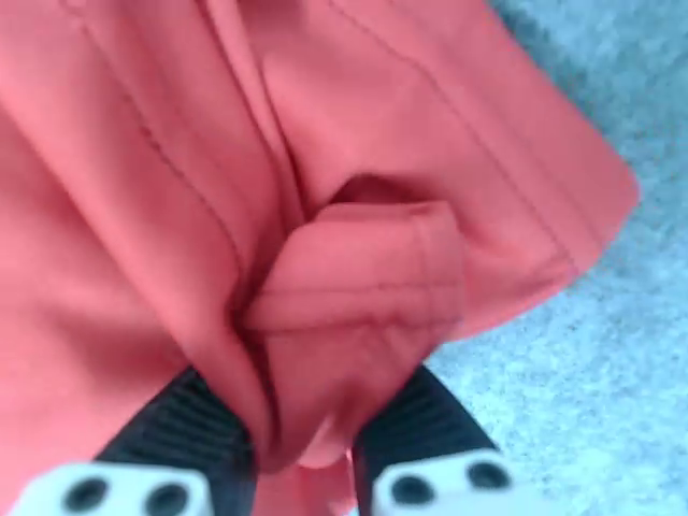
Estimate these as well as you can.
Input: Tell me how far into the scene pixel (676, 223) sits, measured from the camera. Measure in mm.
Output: 104 mm.
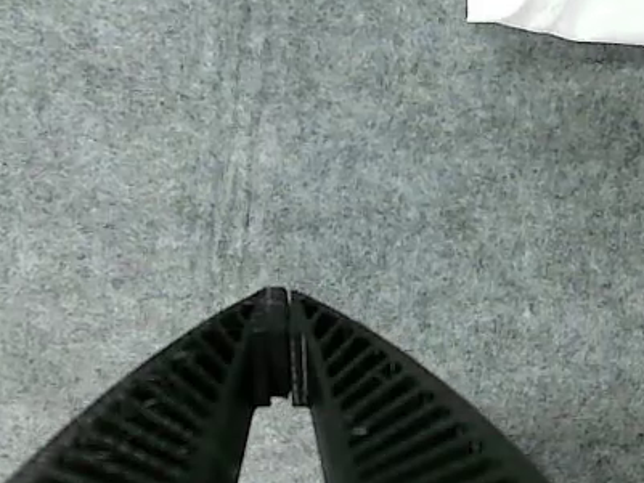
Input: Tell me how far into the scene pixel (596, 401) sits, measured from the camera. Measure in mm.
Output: 241 mm.
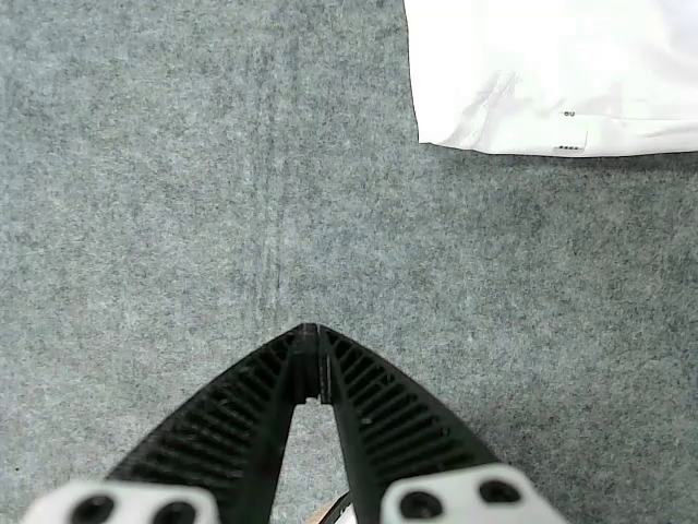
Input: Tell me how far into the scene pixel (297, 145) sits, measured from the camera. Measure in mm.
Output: 235 mm.
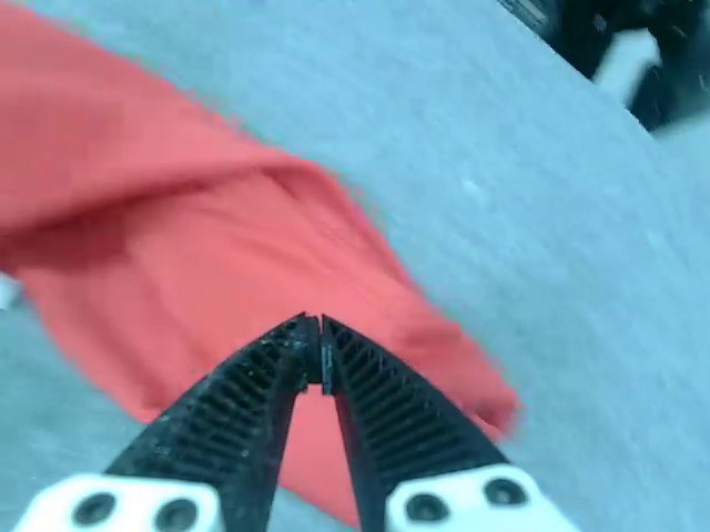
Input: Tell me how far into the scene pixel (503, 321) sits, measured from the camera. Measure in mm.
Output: 283 mm.
